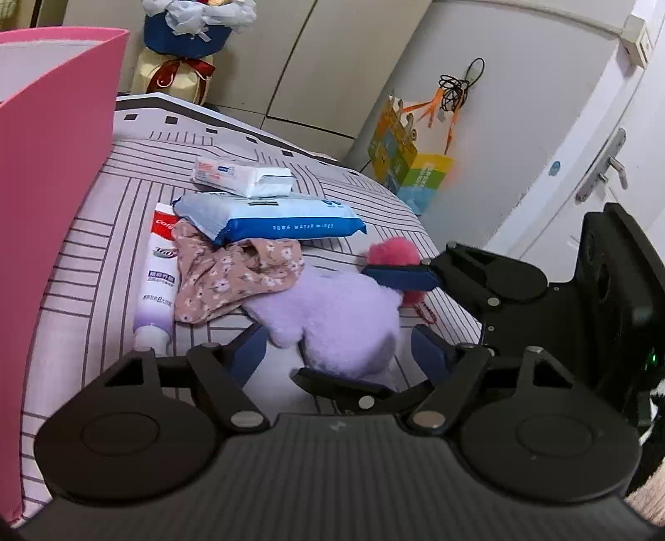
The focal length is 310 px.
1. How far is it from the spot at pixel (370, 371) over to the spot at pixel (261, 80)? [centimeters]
88.5
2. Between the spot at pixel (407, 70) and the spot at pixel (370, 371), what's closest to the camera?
spot at pixel (370, 371)
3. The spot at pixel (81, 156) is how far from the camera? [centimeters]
14.4
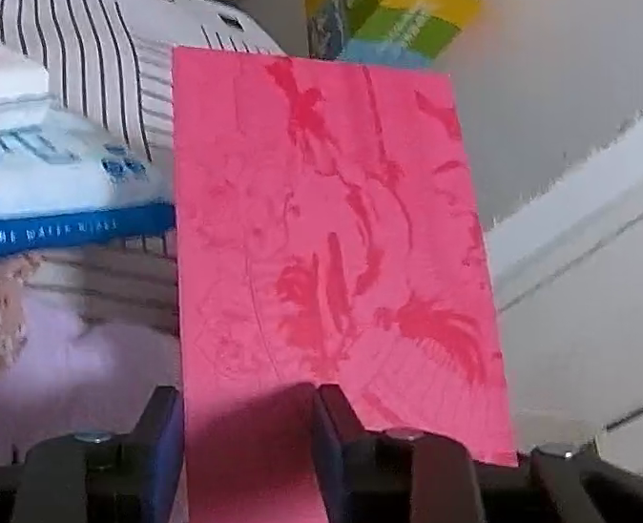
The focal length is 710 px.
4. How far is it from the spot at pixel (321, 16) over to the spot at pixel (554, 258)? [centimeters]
36.4
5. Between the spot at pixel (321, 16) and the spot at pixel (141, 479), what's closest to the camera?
spot at pixel (141, 479)
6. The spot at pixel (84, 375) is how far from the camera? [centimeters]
20.1
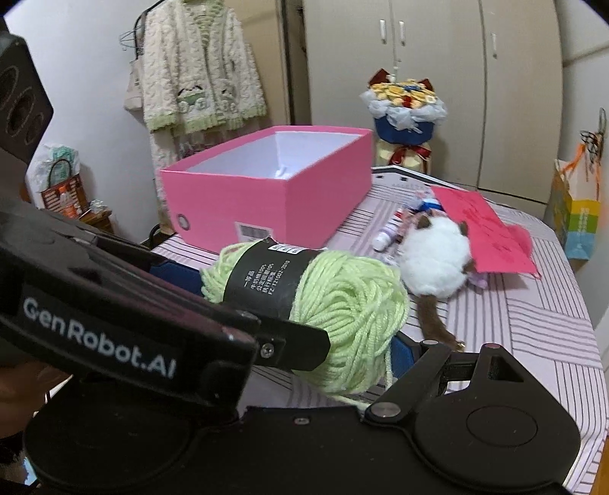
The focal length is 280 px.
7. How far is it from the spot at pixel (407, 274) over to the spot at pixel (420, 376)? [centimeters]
20.0
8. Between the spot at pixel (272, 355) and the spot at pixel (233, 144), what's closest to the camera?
spot at pixel (272, 355)
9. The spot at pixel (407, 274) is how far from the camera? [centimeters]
25.9
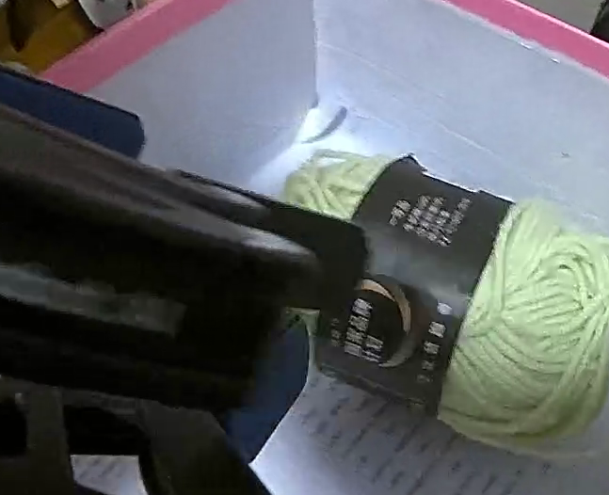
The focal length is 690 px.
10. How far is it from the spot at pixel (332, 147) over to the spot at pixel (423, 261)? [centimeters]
13.8
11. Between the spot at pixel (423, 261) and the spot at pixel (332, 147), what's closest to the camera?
spot at pixel (423, 261)
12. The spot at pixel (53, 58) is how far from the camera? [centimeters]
145.5
